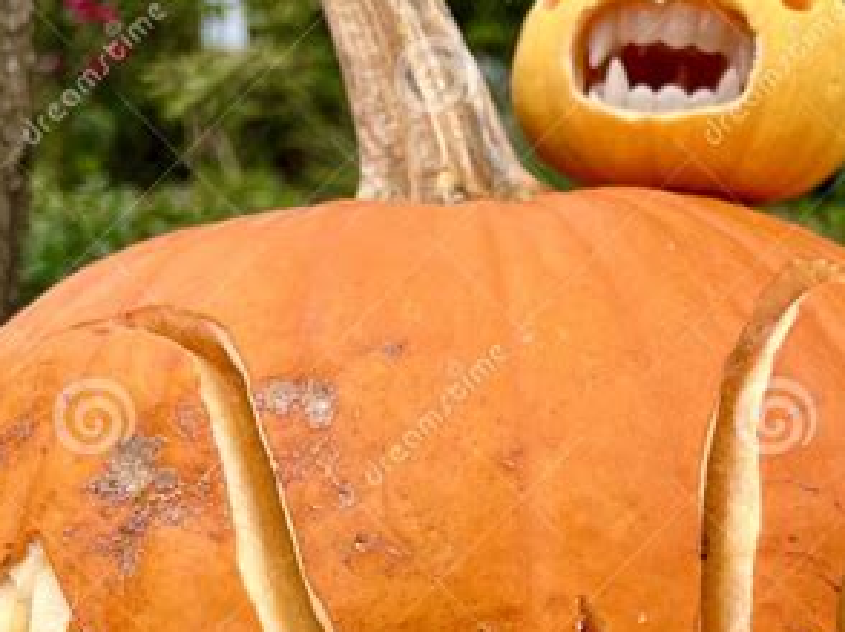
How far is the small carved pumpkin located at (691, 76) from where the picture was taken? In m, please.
0.776 m.
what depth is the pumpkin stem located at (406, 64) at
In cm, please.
75.1 cm.
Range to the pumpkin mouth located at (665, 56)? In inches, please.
30.5 in.
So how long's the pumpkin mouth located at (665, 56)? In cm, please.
5.0 cm.
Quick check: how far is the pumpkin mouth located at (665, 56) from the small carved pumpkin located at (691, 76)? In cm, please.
0.9 cm.
